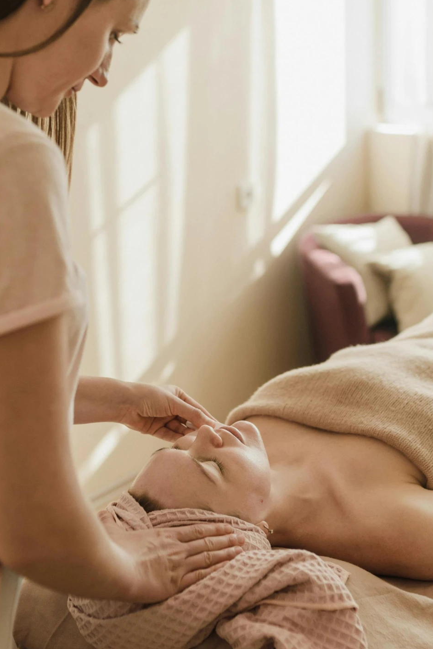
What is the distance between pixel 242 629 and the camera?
129cm

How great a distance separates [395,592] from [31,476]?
850 mm

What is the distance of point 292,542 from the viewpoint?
68.1 inches

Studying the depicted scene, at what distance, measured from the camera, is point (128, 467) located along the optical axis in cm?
337

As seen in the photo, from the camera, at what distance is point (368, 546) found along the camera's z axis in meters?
1.63

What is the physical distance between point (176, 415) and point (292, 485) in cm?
29

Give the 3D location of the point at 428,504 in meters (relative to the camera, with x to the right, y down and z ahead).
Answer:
(0.37, 0.31, 1.66)

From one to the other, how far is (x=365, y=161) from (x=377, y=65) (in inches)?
17.8

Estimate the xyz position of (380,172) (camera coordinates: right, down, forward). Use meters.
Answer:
(0.77, -0.71, 4.44)

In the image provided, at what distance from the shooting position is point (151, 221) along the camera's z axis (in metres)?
3.30

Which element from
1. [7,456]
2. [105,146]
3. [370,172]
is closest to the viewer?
[7,456]

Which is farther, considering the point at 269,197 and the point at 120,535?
the point at 269,197

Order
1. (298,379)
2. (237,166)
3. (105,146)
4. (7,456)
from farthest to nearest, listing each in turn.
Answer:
(237,166), (105,146), (298,379), (7,456)

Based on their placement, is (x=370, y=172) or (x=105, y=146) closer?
(x=105, y=146)

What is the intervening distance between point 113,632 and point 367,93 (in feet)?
11.5

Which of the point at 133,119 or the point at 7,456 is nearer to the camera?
the point at 7,456

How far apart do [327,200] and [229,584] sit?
3.12 metres

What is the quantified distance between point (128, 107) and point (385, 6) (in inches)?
69.4

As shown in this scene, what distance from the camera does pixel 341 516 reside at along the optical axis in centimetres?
170

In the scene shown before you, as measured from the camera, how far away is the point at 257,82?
3.67 metres

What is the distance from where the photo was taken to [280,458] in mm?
1887

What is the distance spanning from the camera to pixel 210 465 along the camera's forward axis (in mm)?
1625

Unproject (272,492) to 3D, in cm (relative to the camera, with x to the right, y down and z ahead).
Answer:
(10, 30, 174)
